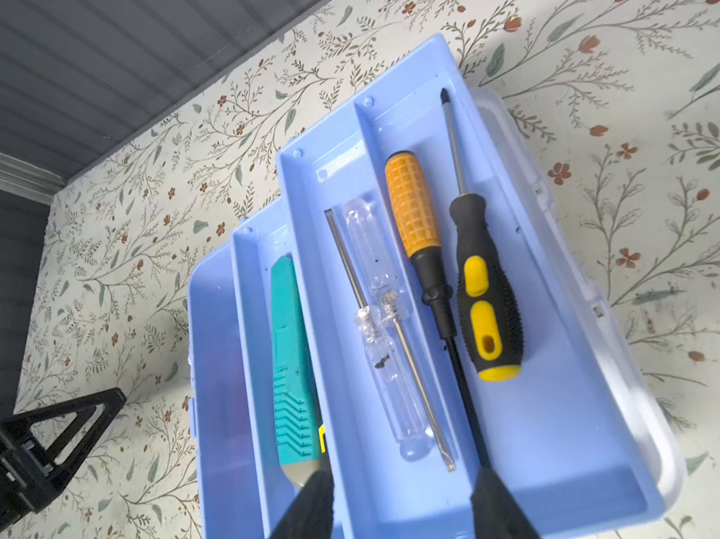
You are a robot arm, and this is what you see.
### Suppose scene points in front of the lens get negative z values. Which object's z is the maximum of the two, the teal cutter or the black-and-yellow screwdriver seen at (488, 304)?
the black-and-yellow screwdriver

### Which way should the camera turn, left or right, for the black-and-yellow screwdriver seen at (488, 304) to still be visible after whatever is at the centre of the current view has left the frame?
right

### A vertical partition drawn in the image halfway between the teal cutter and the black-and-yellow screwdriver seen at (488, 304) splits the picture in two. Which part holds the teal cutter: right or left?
left

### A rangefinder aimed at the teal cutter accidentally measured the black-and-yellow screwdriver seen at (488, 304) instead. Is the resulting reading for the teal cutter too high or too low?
too low

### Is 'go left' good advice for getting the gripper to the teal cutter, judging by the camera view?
yes

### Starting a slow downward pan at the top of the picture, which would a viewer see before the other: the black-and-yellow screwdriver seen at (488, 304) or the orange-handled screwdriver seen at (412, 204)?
the orange-handled screwdriver

